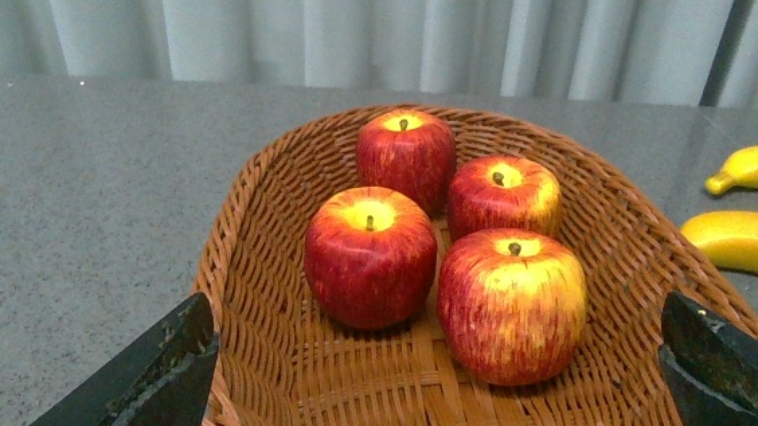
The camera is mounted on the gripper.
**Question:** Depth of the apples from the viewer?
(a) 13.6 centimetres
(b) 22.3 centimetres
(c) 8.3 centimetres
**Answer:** b

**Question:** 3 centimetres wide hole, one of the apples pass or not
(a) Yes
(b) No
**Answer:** b

